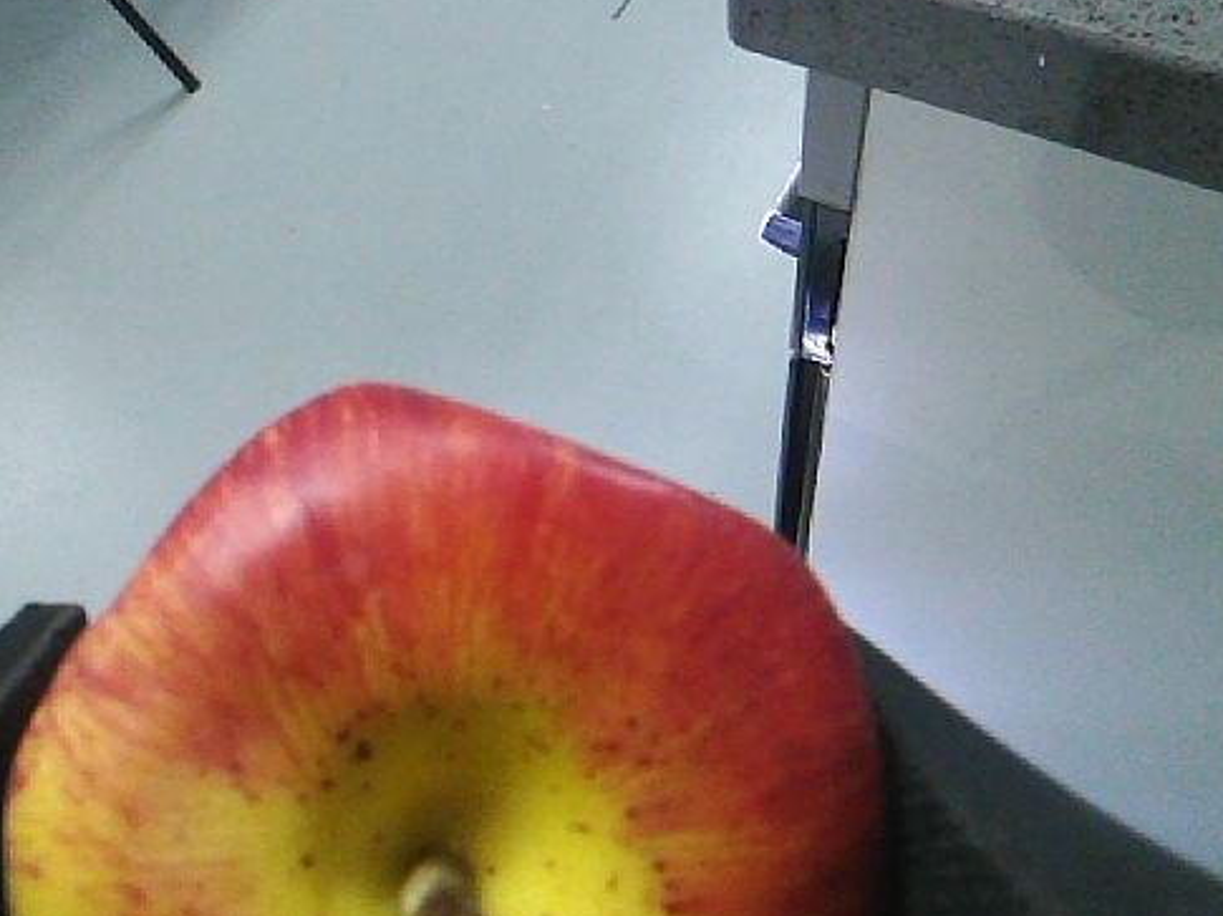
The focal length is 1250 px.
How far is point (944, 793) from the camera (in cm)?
8.2
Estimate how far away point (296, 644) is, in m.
0.09
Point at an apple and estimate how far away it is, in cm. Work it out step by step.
Location: (460, 728)
Edge pixels: (39, 707), (871, 707)
Span in the image = 871 − 39 = 832 px
Real span ≈ 6.0 cm
Distance = focal length × real span / span in the image = 1250 × 6.0 / 832 = 9.0 cm
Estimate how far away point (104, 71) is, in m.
1.54
